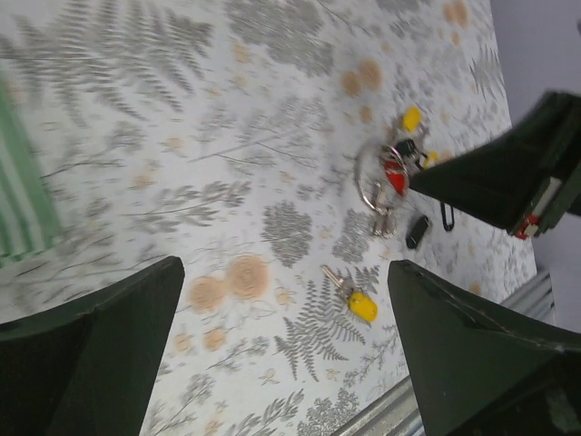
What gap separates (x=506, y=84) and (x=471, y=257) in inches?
14.89

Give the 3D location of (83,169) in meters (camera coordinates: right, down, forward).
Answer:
(-0.145, -0.037, 0.242)

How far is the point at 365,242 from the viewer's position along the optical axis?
15.72 inches

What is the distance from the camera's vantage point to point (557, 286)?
701 mm

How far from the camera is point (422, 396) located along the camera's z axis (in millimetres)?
114

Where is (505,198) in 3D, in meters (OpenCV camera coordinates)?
(0.163, -0.019, 0.268)

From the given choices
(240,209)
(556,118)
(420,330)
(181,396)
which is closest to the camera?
(420,330)

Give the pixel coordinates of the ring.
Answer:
(358, 182)

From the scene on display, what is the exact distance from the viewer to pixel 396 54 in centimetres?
45.9

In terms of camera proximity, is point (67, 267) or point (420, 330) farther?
point (67, 267)

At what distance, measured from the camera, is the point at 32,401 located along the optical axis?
64mm

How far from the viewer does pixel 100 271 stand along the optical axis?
244 mm

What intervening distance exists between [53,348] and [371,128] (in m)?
0.402

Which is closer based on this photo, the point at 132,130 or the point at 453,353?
the point at 453,353

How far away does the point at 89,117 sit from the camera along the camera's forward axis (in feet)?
0.807

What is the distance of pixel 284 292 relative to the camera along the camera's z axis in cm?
33.2

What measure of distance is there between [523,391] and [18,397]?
9.1cm

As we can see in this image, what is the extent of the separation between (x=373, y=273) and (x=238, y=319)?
17.4 cm
